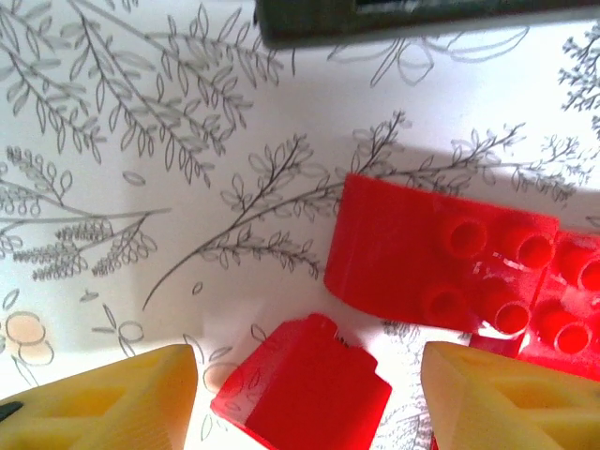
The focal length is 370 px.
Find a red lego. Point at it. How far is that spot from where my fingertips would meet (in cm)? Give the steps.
Where the fingertips would meet: at (310, 359), depth ≈ 9.4 cm
Red lego: at (307, 391), depth ≈ 9.5 cm
Forward = object depth − fingertip depth = 9.5 − 9.4 = 0.1 cm
Right of the fingertips ≈ -0.1 cm
Down from the fingertips ≈ 0.9 cm
Total distance = √(forward² + right² + down²) = √(0.1² + (-0.1)² + 0.9²) = 0.9 cm
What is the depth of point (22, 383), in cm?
10.6
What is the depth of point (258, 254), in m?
0.101
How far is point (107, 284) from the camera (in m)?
0.101
